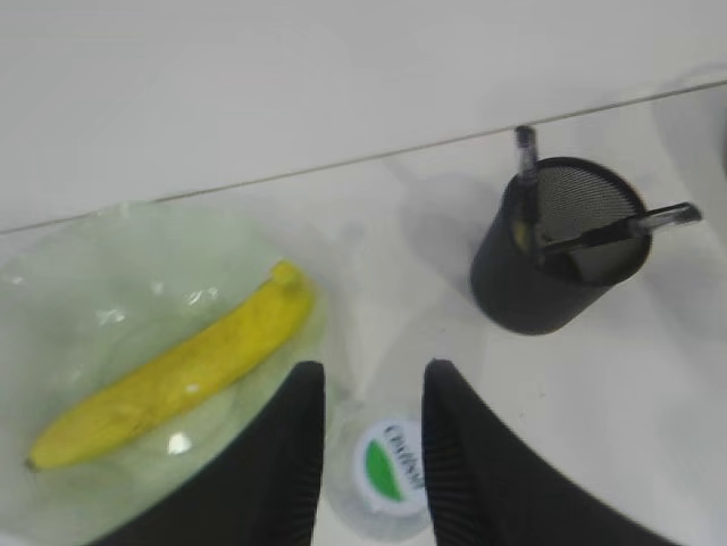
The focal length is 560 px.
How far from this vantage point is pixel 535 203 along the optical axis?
0.323 metres

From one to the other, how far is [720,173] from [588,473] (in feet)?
0.850

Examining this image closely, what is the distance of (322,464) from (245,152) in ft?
1.159

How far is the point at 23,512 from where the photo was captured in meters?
0.317

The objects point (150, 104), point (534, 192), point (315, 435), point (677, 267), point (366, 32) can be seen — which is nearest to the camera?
point (315, 435)

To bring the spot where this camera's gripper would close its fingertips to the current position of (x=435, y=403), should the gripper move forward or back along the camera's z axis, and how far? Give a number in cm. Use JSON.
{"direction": "back", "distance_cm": 2.0}

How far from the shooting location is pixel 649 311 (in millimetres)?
395

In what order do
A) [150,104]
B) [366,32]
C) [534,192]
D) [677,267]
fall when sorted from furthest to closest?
1. [366,32]
2. [150,104]
3. [677,267]
4. [534,192]

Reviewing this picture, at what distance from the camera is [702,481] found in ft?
1.159

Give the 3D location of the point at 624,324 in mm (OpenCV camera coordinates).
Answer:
(181, 49, 390)

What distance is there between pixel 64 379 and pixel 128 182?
0.488 ft

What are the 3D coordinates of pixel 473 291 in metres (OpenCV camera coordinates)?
(0.077, 0.026, 0.394)

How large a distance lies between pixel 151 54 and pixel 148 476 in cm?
33.2

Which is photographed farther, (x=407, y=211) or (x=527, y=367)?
(x=407, y=211)

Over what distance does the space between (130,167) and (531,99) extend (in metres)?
0.324

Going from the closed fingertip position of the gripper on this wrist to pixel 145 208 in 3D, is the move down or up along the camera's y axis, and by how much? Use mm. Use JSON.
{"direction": "up", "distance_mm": 60}

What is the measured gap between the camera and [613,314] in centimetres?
39.3

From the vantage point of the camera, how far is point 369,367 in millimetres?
373

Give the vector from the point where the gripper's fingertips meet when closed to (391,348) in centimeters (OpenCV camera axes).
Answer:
(1.7, 3.2, 25.8)

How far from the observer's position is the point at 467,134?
449 millimetres

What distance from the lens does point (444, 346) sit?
1.247ft

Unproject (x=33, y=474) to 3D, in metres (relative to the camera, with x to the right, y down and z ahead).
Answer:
(-0.187, 0.125, 0.319)

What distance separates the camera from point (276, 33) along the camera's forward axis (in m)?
0.484

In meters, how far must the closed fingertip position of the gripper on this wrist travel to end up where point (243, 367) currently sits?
0.233

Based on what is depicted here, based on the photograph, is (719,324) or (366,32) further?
(366,32)

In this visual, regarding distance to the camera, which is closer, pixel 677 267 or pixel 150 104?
pixel 677 267
